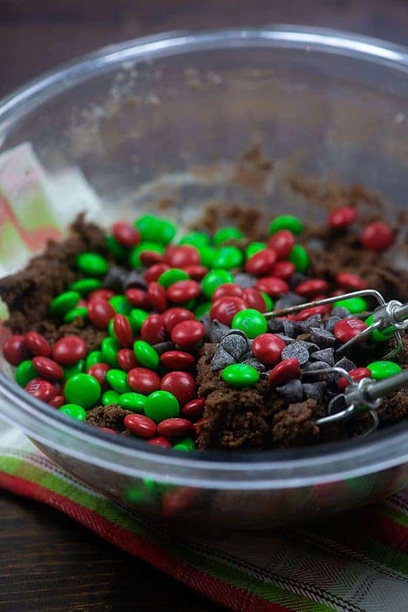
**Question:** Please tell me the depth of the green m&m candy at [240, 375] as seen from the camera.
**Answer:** 36.5 cm

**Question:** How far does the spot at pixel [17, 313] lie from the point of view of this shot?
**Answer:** 44.1 cm

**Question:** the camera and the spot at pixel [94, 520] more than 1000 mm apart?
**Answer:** no

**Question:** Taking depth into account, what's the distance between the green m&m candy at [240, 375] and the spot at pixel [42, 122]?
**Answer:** 18.1 cm

